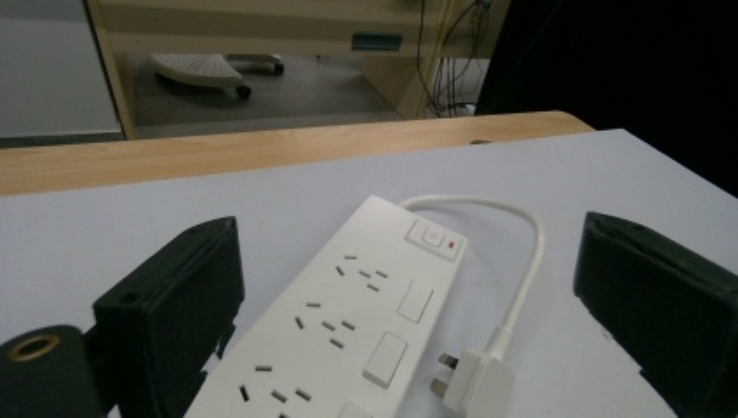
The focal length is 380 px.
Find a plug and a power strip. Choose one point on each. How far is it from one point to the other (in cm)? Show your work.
Plug: pixel (477, 392), depth ≈ 18.2 cm
Power strip: pixel (321, 363), depth ≈ 19.1 cm
Gap in the image plane ≈ 7.8 cm
Depth gap = 19.1 - 18.2 = 0.9 cm
Distance = √(gap in the image plane² + depth gap²) = √(7.8² + 0.9²) = 7.9 cm
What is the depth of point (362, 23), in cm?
136.6
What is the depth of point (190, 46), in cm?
121.1
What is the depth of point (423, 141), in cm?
47.3
